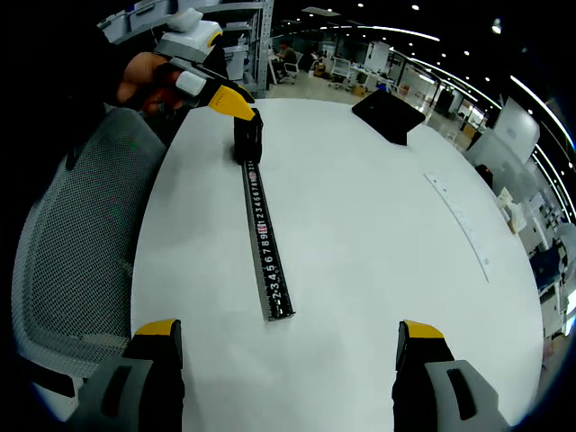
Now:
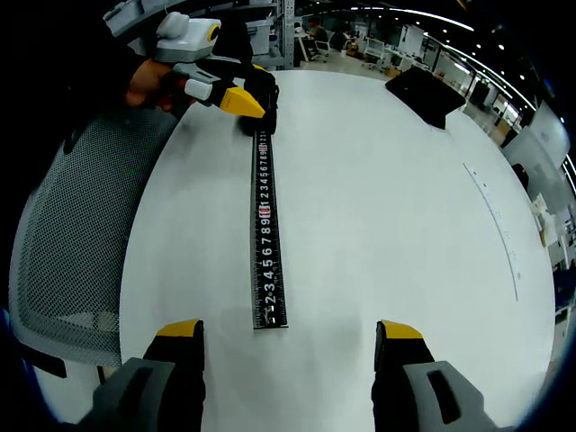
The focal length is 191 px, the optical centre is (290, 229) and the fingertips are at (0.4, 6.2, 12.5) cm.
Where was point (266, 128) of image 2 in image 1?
[253, 157]
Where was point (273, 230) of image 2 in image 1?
[271, 243]
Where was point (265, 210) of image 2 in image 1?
[263, 227]
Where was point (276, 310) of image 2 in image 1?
[283, 302]
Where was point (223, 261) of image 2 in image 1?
[231, 273]
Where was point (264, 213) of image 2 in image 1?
[262, 230]
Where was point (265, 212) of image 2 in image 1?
[262, 229]
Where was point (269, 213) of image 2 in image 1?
[266, 230]
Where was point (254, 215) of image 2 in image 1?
[254, 232]
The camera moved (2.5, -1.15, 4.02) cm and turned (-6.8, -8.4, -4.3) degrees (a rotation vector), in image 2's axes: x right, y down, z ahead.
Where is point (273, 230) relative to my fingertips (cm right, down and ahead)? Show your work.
Same point in image 1: (271, 243)
Lens distortion: small
Without the rotation = (271, 243) rotated by (6.8, 8.4, 4.3) degrees = (299, 220)
Parallax in x = 299 - 273 = 26 px
Pixels from centre = 299 - 290 = 9 px
Depth = (focal length * move right - pixels from centre * move ahead) / parallax = (191 * 2.5 - 9 * 4.02) / 26 = (477.5 - 36.18) / 26 = 441.32 / 26 = 17.0 cm
Right of the camera = (x - centre x) * depth / focal length = (273 - 290) * 17.0 / 191 = -1.5 cm
Down from the camera = (y - centre y) * depth / focal length = (230 - 229) * 17.0 / 191 = 0.1 cm
Offset = (right, down, depth) - fingertips = (-1.5, 0.1, 17.0) - (0.4, 6.2, 12.5) = (-1.9, -6.1, 4.5) cm
Would the fingertips close on that exact spot? no
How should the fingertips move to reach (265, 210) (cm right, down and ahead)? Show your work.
Same point in image 1: (263, 227)
Lens distortion: small
Without the rotation = (263, 227) rotated by (6.8, 8.4, 4.3) degrees = (292, 203)
Parallax in x = 292 - 265 = 27 px
Pixels from centre = 292 - 290 = 2 px
Depth = (focal length * move right - pixels from centre * move ahead) / parallax = (191 * 2.5 - 2 * 4.02) / 27 = (477.5 - 8.04) / 27 = 469.46 / 27 = 17.4 cm
Right of the camera = (x - centre x) * depth / focal length = (265 - 290) * 17.4 / 191 = -2.3 cm
Down from the camera = (y - centre y) * depth / focal length = (210 - 229) * 17.4 / 191 = -1.7 cm
Offset = (right, down, depth) - fingertips = (-2.3, -1.7, 17.4) - (0.4, 6.2, 12.5) = (-2.7, -7.9, 4.9) cm
Would the fingertips close on that exact spot? no
